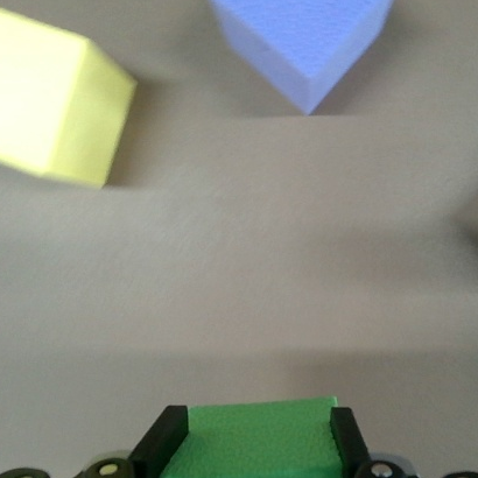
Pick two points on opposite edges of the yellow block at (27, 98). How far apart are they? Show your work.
Real span ≈ 6.4 cm
Edge pixels: (5, 163), (52, 27)
Apparent span = √((52 − 5)² + (163 − 27)²) = 144 px
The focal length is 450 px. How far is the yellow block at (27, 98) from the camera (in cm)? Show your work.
Distance = focal length × real span ÷ apparent span = 450 × 6.4 ÷ 144 = 20.0 cm
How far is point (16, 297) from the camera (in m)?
0.272
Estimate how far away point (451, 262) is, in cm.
25.9
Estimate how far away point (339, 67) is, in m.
0.230
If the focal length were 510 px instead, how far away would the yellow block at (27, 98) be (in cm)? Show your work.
Distance = focal length × real span ÷ apparent span = 510 × 6.4 ÷ 144 = 22.7 cm
